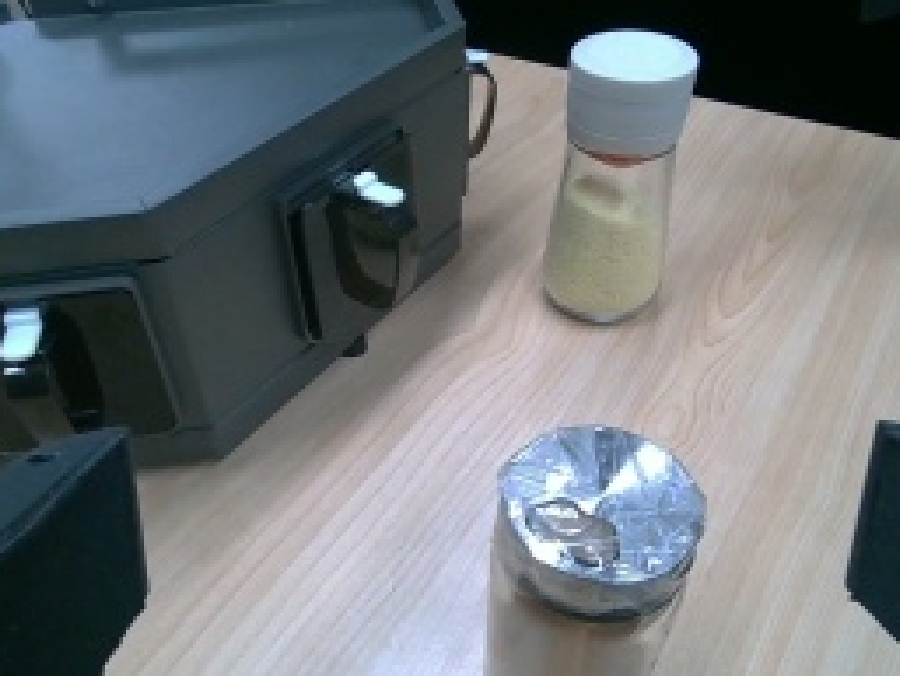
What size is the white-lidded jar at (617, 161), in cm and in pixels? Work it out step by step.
Real size ≈ 16.9 cm
Endpoints: (590, 320), (639, 33)
Size in pixels = √((639 - 590)² + (320 - 33)²) = 291 px
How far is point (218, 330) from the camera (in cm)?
36.0
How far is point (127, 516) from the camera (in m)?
0.091
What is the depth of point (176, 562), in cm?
37.4
